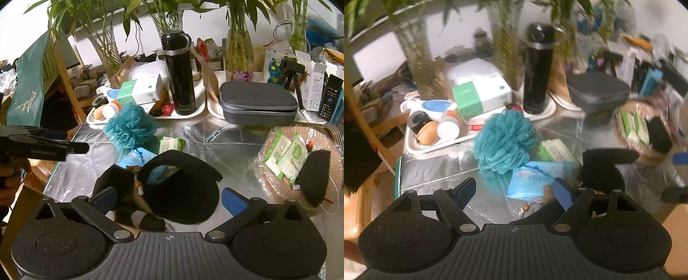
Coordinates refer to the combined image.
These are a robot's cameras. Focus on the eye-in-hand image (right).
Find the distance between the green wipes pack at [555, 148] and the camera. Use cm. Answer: 33.7 cm.
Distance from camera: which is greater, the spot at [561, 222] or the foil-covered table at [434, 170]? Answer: The foil-covered table at [434, 170].
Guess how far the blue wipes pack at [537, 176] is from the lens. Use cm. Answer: 29.5 cm.
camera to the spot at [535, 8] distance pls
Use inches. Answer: 26.1 in.
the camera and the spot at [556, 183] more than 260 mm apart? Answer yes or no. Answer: No.
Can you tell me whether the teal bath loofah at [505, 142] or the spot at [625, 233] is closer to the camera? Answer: The spot at [625, 233].
